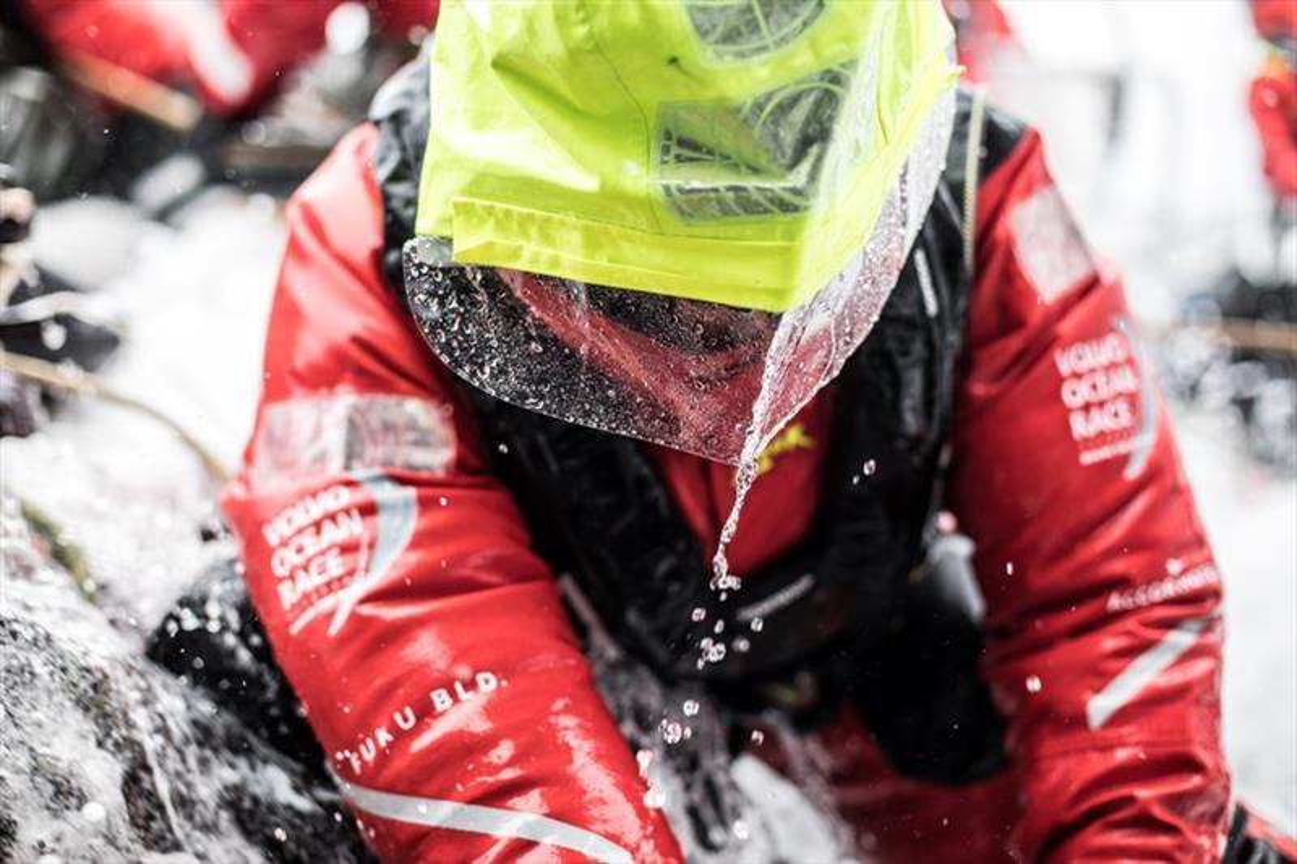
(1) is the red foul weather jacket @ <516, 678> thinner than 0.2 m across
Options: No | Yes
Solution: No
